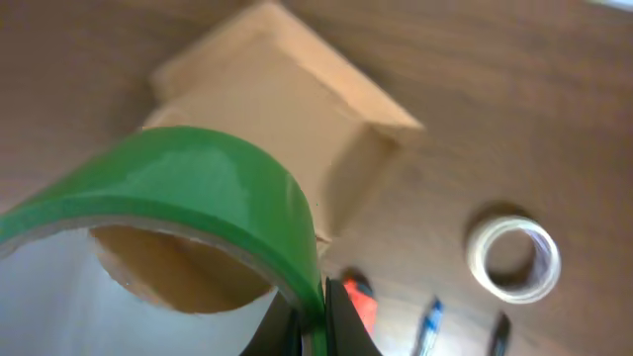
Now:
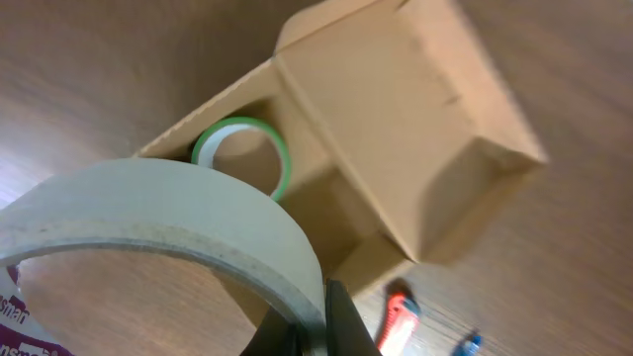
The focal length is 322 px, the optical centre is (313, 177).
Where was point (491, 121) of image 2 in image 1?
[370, 105]
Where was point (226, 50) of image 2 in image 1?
[150, 109]
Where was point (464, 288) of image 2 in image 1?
[412, 260]
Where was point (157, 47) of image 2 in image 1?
[94, 122]
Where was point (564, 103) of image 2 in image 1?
[448, 73]
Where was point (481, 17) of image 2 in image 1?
[353, 24]
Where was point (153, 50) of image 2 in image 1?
[92, 125]
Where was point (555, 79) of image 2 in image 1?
[434, 56]
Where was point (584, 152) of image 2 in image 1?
[481, 110]
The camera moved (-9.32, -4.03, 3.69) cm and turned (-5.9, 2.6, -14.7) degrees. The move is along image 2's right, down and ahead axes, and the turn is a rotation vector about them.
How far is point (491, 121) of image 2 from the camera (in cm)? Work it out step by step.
In image 1: (370, 105)
Lens distortion: small
Corrected for the turn = (370, 105) rotated by (5.9, -2.6, 14.7) degrees = (377, 86)
Parallax in x = 377 - 491 = -114 px
Pixels from centre = 377 - 313 = 64 px
Depth = (focal length * move right - pixels from centre * move ahead) / parallax = (322 * (-9.32) - 64 * 3.69) / (-114) = (-3001.04 - 236.16) / (-114) = -3237.2 / (-114) = 28.4 cm
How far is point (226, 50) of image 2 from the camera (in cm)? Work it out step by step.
In image 1: (150, 109)
Lens distortion: small
Corrected for the turn = (150, 109) rotated by (5.9, -2.6, 14.7) degrees = (154, 28)
Parallax in x = 154 - 226 = -72 px
Pixels from centre = 154 - 313 = -159 px
Depth = (focal length * move right - pixels from centre * move ahead) / parallax = (322 * (-9.32) - (-159) * 3.69) / (-72) = (-3001.04 - (-586.71)) / (-72) = -2414.33 / (-72) = 33.5 cm
